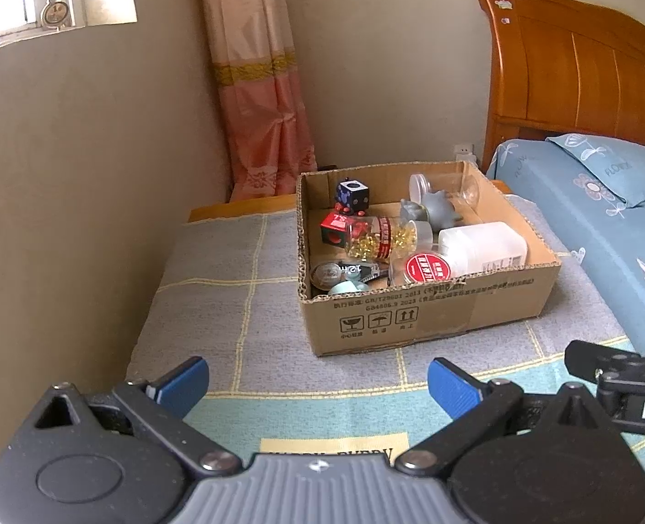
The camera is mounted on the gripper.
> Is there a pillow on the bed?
Yes, there is a blue pillow on the bed.
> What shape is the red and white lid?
Round, like a disc
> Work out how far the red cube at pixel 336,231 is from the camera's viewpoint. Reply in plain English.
The distance from the camera to the red cube at pixel 336,231 comes out to 0.397 m.
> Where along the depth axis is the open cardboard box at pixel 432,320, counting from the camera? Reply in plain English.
The open cardboard box at pixel 432,320 lies at roughly 0.294 m from the camera.
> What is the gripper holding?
The gripper isn't holding anything.
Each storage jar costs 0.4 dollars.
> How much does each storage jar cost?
0.4 dollars
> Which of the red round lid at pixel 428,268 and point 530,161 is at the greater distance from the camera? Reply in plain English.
Of the two, the red round lid at pixel 428,268 and point 530,161, the farther is point 530,161.
